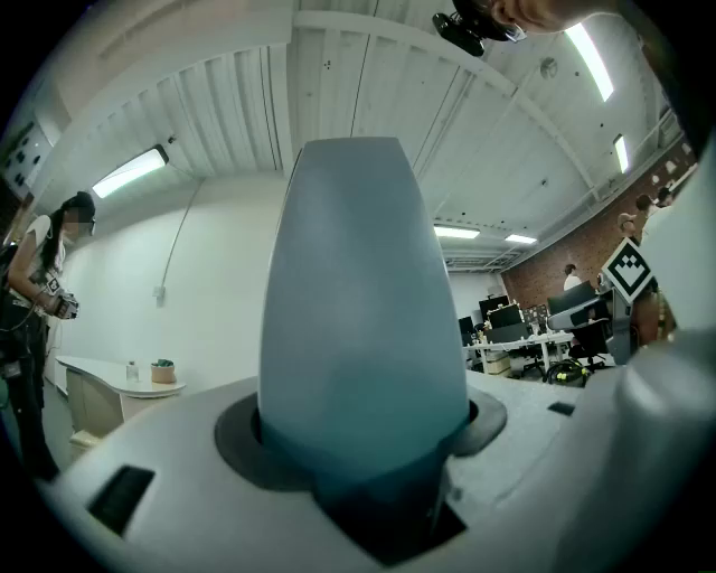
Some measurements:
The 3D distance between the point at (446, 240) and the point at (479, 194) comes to 1.15 m.
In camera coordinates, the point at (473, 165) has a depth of 1.52 m.
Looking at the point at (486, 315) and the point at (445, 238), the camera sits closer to the point at (445, 238).
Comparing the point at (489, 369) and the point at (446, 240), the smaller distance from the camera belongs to the point at (489, 369).
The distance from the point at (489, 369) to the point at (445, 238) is 2.50 m.
